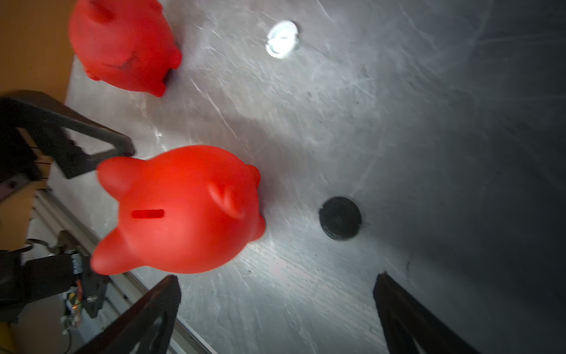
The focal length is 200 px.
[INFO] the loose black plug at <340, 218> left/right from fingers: 5.2cm to the right
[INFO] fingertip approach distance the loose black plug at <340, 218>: 7.3cm
